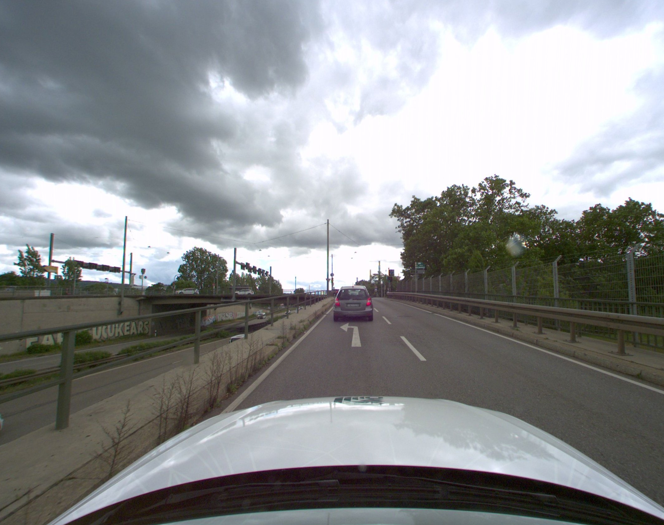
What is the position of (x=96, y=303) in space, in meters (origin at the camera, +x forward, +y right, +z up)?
(42.78, -31.28, -5.53)

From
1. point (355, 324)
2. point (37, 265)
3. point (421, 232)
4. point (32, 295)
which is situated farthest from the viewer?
point (37, 265)

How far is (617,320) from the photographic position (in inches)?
219

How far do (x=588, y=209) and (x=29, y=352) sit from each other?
85.9 meters

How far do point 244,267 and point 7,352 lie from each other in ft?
101

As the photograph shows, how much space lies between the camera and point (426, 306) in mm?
19850

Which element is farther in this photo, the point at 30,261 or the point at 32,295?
the point at 30,261

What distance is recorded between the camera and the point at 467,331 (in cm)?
946

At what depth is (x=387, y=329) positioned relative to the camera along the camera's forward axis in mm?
10354

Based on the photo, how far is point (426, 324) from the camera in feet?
38.1

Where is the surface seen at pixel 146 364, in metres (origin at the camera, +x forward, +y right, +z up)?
(25.48, -15.01, -8.27)

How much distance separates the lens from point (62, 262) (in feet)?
191

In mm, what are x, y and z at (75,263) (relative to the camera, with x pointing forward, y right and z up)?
(53611, -42123, -317)

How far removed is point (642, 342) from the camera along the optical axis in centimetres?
564

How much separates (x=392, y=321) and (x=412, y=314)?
11.4 ft

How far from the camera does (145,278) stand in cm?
5132

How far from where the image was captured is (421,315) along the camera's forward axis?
1504cm

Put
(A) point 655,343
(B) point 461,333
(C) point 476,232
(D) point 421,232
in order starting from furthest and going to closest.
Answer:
1. (D) point 421,232
2. (C) point 476,232
3. (B) point 461,333
4. (A) point 655,343

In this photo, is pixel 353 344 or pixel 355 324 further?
pixel 355 324

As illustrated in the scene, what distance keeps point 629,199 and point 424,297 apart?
5772 cm

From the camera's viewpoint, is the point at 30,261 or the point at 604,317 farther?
the point at 30,261

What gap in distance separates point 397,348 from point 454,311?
377 inches

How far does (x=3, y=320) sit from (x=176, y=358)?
18770mm
